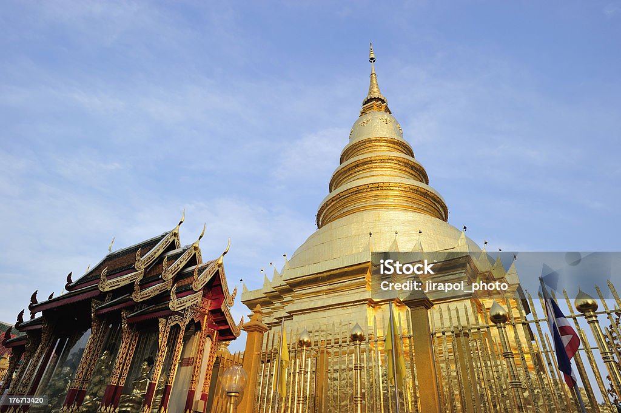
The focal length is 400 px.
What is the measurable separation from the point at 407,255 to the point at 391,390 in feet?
14.9

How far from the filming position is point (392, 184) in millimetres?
16391

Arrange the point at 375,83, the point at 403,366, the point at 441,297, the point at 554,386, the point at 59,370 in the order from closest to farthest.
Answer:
the point at 554,386, the point at 403,366, the point at 59,370, the point at 441,297, the point at 375,83

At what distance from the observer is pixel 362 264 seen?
11969 mm

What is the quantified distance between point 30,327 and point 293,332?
664 centimetres

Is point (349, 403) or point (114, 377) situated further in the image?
point (349, 403)

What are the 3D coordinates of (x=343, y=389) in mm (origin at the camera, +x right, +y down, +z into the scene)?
(812, 4484, 9766)

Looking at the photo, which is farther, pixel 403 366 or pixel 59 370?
pixel 59 370

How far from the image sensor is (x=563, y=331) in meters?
4.42

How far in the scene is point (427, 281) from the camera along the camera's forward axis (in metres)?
11.6

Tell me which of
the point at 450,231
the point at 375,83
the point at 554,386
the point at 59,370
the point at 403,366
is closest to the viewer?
the point at 554,386

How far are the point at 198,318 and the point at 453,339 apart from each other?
200 inches

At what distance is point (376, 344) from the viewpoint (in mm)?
6168

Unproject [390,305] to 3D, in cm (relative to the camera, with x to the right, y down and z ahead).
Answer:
(107, 131, 529)

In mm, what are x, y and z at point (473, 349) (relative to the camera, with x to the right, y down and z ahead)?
(2137, 1871, 5219)

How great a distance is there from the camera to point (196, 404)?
7574mm

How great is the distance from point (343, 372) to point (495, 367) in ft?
19.0

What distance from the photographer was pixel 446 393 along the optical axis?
8.28 metres

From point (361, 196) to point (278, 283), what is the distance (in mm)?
5137

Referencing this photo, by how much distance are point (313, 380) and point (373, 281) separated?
175 inches

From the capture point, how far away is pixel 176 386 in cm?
770

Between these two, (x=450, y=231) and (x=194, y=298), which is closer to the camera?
(x=194, y=298)

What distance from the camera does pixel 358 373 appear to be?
5.67 meters
